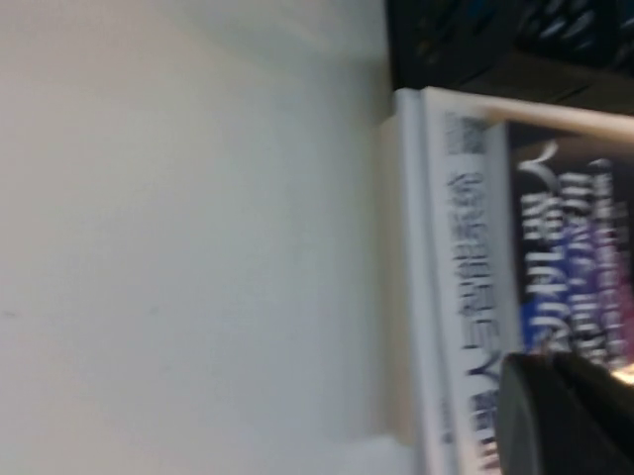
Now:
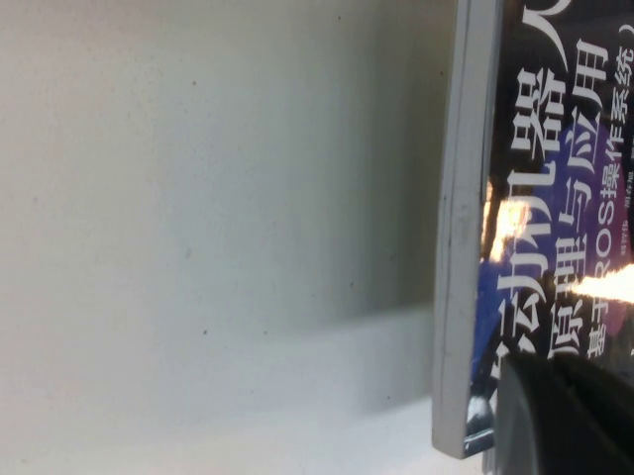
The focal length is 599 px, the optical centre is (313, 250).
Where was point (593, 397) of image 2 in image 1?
on the gripper
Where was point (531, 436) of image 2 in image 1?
on the gripper
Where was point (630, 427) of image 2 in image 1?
on the gripper
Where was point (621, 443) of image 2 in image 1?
on the gripper
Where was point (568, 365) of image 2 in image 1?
on the gripper
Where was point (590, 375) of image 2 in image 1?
on the gripper
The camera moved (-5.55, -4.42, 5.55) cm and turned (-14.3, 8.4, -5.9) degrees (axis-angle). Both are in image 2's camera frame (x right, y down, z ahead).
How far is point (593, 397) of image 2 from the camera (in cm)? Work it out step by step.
Match in image 1: it moves with the camera, so can't triangulate
Depth ≈ 9.4 cm
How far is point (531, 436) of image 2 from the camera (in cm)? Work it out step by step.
Match in image 1: it moves with the camera, so can't triangulate
Depth ≈ 8.8 cm
